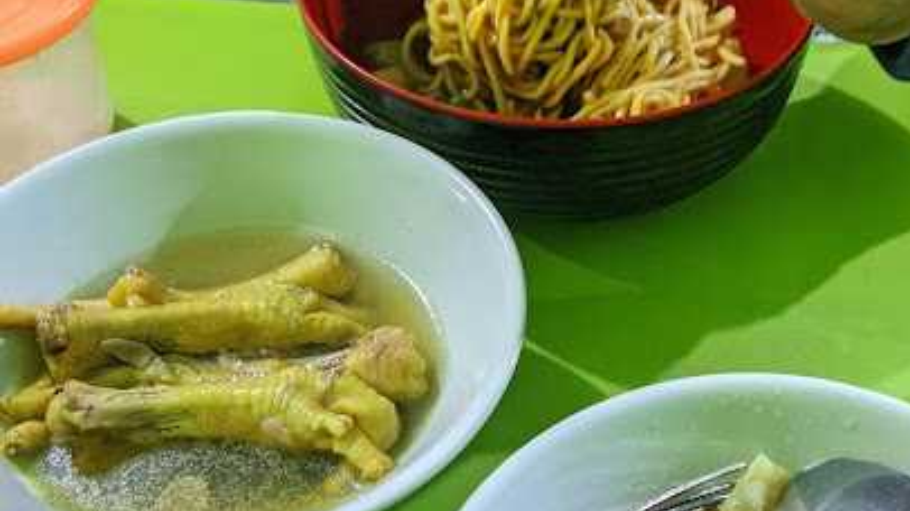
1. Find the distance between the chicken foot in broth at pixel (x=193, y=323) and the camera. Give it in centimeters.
49.9 cm.
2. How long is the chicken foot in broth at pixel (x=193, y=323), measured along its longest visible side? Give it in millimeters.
105 mm.
